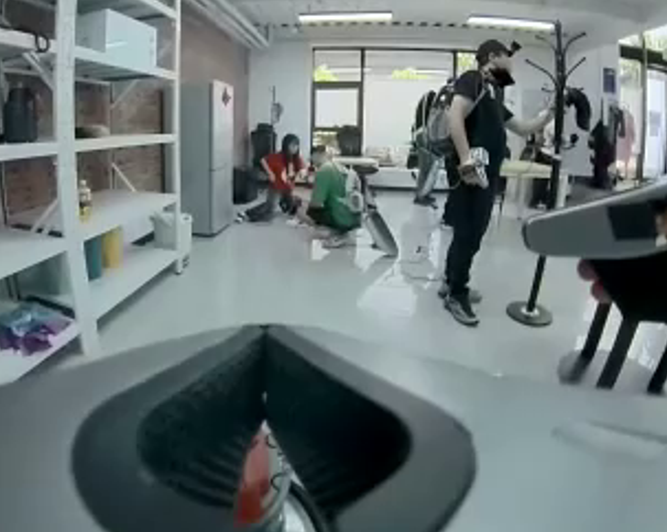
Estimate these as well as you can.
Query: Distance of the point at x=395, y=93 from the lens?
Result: ~485 cm
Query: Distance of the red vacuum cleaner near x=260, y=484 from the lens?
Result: ~65 cm
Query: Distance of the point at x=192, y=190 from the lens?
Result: ~276 cm
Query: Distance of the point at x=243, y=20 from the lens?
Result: ~329 cm
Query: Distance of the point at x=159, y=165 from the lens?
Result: ~269 cm
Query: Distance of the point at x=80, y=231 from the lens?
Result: ~116 cm
